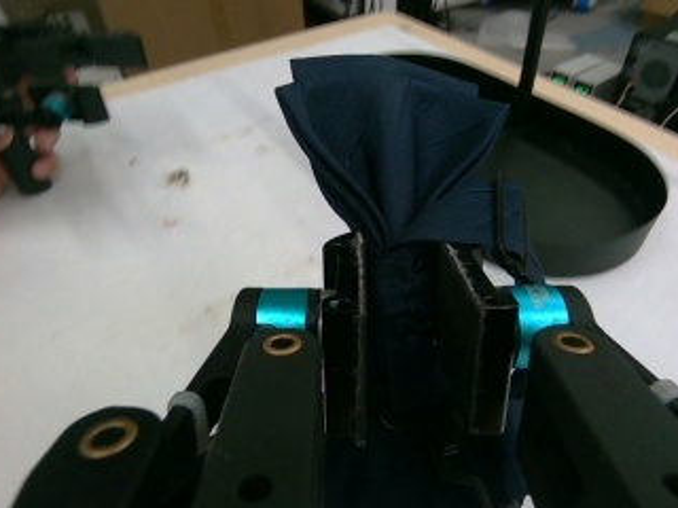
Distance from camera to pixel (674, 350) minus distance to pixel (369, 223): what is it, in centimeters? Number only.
13.0
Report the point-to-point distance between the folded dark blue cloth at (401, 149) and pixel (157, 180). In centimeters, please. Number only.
30.8
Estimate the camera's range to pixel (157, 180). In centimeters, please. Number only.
37.1
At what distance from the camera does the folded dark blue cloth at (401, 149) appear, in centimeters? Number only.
10.9
